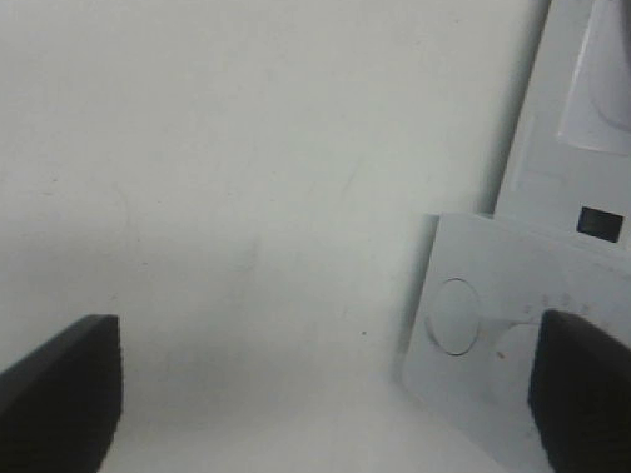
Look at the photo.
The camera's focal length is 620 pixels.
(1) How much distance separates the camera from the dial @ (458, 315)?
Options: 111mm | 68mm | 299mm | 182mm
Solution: 299mm
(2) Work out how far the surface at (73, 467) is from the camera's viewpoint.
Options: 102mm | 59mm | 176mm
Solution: 102mm
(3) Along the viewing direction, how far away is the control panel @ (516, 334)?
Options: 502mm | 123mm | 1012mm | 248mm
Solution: 248mm
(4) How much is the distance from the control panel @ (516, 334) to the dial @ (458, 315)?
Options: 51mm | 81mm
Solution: 51mm
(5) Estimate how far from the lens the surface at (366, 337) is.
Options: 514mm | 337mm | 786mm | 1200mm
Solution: 337mm
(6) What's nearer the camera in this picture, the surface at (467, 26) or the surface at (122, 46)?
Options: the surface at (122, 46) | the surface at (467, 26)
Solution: the surface at (122, 46)
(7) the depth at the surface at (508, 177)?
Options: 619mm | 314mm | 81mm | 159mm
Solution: 314mm
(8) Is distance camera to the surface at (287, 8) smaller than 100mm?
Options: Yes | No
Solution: No
